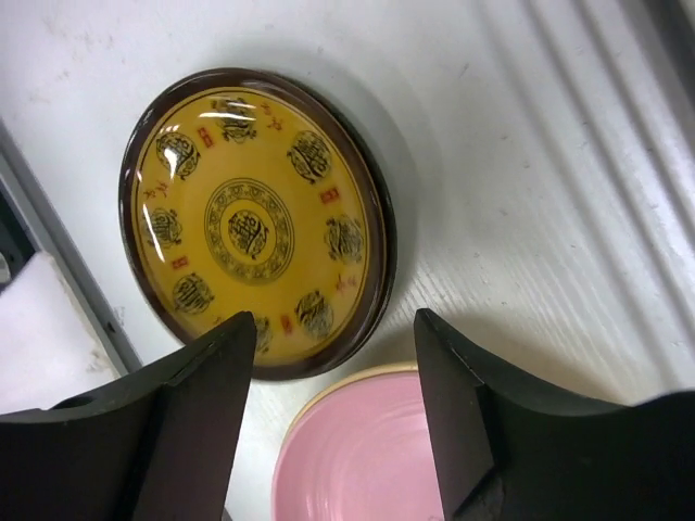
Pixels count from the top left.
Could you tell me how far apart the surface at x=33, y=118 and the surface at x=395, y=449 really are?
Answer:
roughly 320 mm
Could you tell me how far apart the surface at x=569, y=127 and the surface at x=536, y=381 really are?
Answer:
roughly 109 mm
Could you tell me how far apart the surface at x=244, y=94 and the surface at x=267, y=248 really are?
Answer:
roughly 75 mm
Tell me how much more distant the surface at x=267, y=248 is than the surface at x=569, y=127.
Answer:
roughly 62 mm
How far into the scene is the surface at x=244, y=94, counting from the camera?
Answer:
roughly 201 mm
